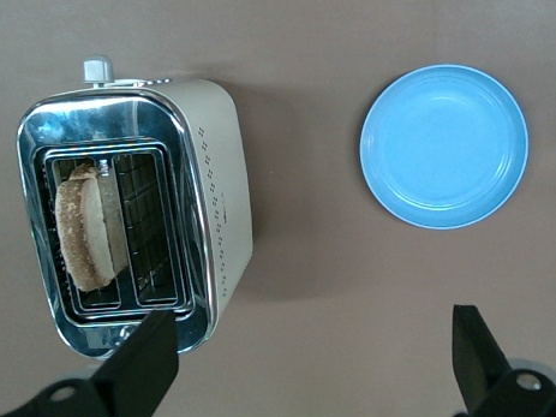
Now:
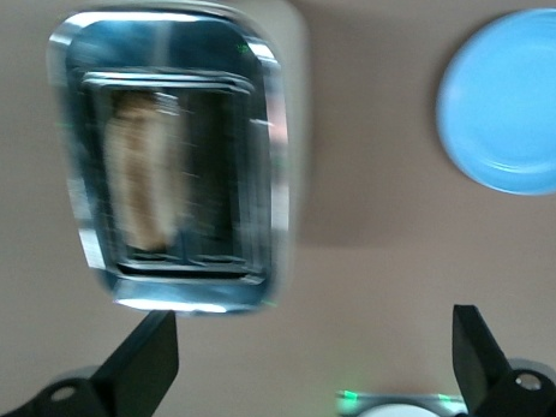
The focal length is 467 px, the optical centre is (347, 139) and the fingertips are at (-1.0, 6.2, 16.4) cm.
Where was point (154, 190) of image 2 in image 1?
[94, 238]
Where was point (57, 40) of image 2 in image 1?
[21, 129]
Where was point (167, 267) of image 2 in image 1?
[113, 313]
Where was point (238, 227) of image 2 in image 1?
[172, 269]
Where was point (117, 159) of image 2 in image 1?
[63, 211]
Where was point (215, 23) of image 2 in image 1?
[139, 101]
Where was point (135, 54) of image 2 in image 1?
[78, 131]
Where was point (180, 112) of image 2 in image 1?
[115, 173]
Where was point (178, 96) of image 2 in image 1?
[113, 161]
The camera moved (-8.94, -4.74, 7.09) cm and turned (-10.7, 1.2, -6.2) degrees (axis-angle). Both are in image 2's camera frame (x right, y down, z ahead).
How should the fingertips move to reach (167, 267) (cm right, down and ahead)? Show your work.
Same point in image 1: (113, 313)
Lens distortion: small
Corrected for the turn = (113, 313) rotated by (10.7, -1.2, 6.2) degrees = (99, 195)
Disparity in y = 195 - 267 = -72 px
Pixels from centre = 195 - 139 = 56 px
Depth = (focal length · move down - pixels from centre · move ahead) / disparity = (467 · (-4.74) - 56 · 7.09) / (-72) = (-2213.58 - 397.04) / (-72) = -2610.62 / (-72) = 36.3 cm
Right of the camera = (x - centre x) · depth / focal length = (167 - 347) · 36.3 / 467 = -14.0 cm
Down from the camera = (y - centre y) · depth / focal length = (267 - 139) · 36.3 / 467 = 9.9 cm
From the fingertips = (right, down, depth) - fingertips = (-14.0, 9.9, 36.3) - (-1.0, 6.2, 16.4) = (-13.0, 3.7, 19.9) cm
Would the fingertips close on that exact spot? no
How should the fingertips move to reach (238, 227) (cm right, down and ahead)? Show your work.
Same point in image 1: (172, 269)
Lens distortion: small
Corrected for the turn = (172, 269) rotated by (10.7, -1.2, 6.2) degrees = (158, 160)
Disparity in x = 158 - 238 = -80 px
Pixels from centre = 158 - 347 = -189 px
Depth = (focal length · move right - pixels from centre · move ahead) / disparity = (467 · (-8.94) - (-189) · 7.09) / (-80) = (-4174.98 - (-1340.01)) / (-80) = -2834.97 / (-80) = 35.4 cm
Right of the camera = (x - centre x) · depth / focal length = (238 - 347) · 35.4 / 467 = -8.3 cm
Down from the camera = (y - centre y) · depth / focal length = (227 - 139) · 35.4 / 467 = 6.7 cm
From the fingertips = (right, down, depth) - fingertips = (-8.3, 6.7, 35.4) - (-1.0, 6.2, 16.4) = (-7.3, 0.5, 19.0) cm
Would the fingertips close on that exact spot? no
